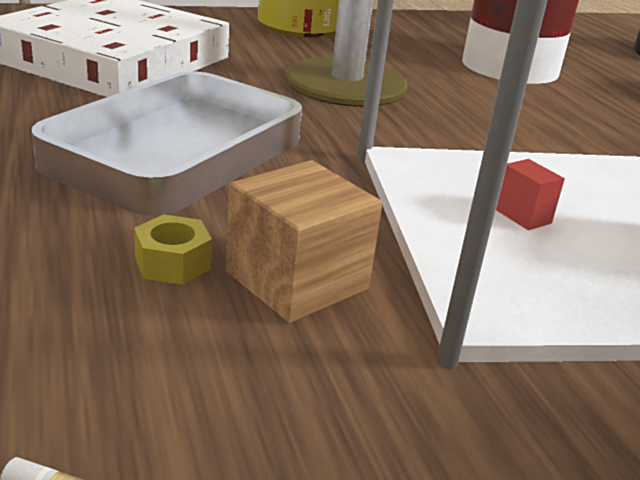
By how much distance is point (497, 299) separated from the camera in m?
0.345

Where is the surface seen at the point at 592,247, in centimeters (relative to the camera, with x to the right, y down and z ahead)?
(14.3, 0.4, 39.6)

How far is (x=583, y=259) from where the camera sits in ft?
1.261

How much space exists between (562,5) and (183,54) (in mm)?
314

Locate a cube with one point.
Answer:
(301, 238)

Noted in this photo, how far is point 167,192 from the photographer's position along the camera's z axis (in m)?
0.394

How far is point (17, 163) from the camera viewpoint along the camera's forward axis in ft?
1.424

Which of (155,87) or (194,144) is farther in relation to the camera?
(155,87)

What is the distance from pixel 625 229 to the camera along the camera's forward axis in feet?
1.369

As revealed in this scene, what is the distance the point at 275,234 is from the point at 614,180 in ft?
0.849

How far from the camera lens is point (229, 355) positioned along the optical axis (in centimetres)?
30.7

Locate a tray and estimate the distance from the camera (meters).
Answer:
(166,140), 0.474 meters

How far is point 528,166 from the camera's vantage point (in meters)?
0.409

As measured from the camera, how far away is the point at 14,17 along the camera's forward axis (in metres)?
0.575

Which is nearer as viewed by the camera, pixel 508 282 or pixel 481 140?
pixel 508 282

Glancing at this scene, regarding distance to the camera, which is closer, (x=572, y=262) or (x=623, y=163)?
(x=572, y=262)

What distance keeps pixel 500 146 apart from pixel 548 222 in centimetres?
16.4

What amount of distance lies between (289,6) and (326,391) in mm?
482

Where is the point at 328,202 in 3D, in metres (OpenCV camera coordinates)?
(0.004, -0.016, 0.326)
